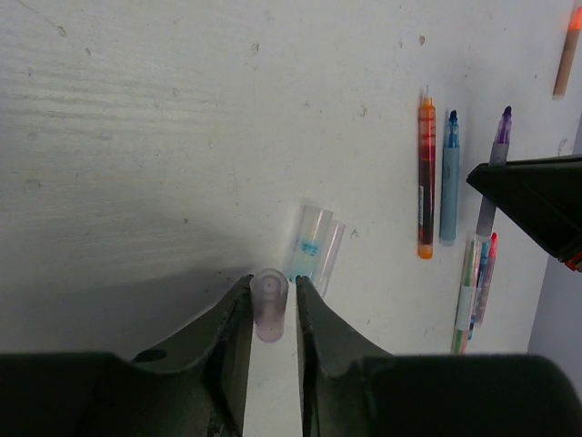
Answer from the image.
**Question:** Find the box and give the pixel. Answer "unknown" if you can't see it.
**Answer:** unknown

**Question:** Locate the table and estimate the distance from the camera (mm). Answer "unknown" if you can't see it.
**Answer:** [136, 137], 114 mm

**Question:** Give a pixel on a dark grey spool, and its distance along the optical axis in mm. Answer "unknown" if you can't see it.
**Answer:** unknown

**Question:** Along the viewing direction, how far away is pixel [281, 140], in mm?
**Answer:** 155 mm.

